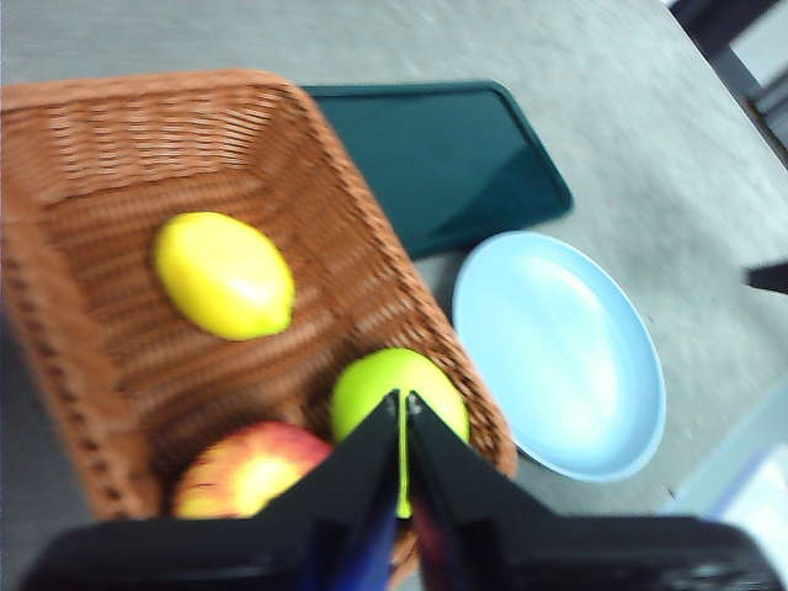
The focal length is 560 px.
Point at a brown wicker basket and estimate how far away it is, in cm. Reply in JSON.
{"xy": [74, 161], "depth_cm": 30.6}
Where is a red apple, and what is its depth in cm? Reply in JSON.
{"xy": [240, 473], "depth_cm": 23.1}
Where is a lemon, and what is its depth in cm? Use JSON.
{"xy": [224, 275], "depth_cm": 28.1}
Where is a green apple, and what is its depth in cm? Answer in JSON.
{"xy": [425, 376], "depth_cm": 28.9}
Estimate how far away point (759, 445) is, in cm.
52.9
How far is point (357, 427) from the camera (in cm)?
11.0
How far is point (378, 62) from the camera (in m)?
0.507
